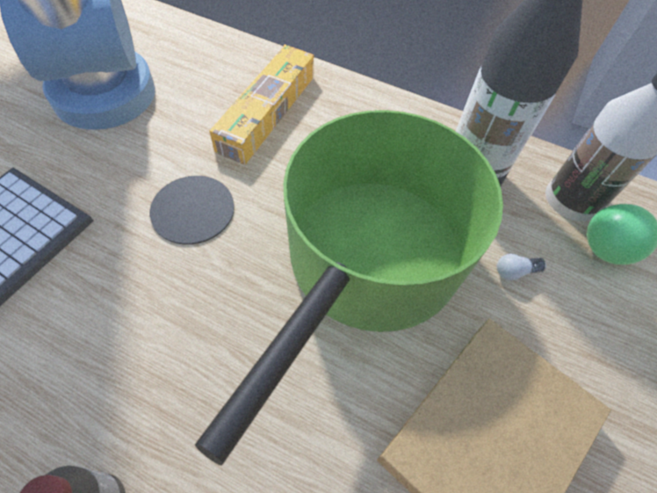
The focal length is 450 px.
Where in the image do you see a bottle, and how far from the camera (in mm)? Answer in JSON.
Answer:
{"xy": [614, 150], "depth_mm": 457}

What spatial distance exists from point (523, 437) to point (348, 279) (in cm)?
20.3

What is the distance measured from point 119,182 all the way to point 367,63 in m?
1.661

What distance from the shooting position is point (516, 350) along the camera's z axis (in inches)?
16.80

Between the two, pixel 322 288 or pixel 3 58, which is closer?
pixel 322 288

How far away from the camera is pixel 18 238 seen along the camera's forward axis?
1.588ft

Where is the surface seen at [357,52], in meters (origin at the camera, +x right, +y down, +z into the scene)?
(0.129, -0.862, 2.021)

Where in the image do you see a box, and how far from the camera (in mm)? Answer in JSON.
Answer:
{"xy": [495, 433], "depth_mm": 387}

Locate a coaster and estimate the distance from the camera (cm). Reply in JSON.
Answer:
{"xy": [191, 210], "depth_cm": 52.5}

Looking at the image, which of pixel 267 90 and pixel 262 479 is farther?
pixel 267 90

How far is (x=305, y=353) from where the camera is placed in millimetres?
447

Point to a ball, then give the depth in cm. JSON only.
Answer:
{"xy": [624, 234], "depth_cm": 47.0}

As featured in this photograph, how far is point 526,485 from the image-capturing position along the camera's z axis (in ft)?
1.205

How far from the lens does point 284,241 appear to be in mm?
514

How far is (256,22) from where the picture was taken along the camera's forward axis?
6.902 feet

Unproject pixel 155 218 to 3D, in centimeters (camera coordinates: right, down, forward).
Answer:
(-19.9, -3.2, 51.7)

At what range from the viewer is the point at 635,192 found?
575mm

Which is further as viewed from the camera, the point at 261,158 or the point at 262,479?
the point at 261,158

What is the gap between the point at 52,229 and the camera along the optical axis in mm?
488

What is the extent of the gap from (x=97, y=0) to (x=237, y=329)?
0.390 meters

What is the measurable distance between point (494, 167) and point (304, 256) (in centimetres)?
24.9
